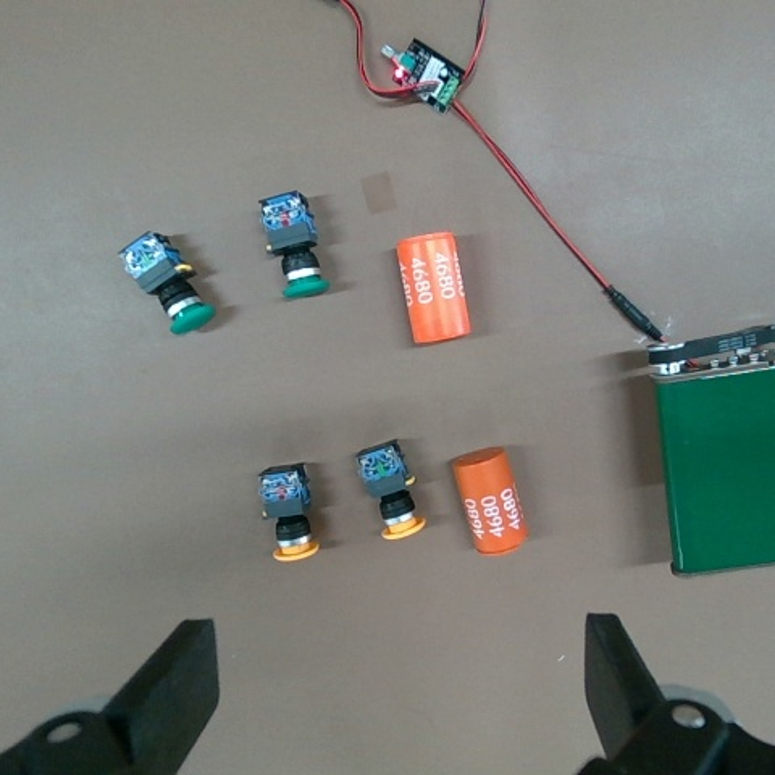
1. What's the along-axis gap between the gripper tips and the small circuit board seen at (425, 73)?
34.3 cm
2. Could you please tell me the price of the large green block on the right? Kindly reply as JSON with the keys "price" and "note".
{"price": null, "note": "The price can't be told from the photo."}
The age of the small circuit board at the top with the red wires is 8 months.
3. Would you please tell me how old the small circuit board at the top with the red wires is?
8 months
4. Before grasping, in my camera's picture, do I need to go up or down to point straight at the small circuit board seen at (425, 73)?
up
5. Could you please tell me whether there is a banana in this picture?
No, there is no banana in the picture.
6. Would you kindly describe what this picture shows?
Seen from above between two black gripper fingers, a greyish-brown surface holds two orange cylinders, four push-button parts with green or yellow ends, a large green block and a small circuit board with red and black wires.
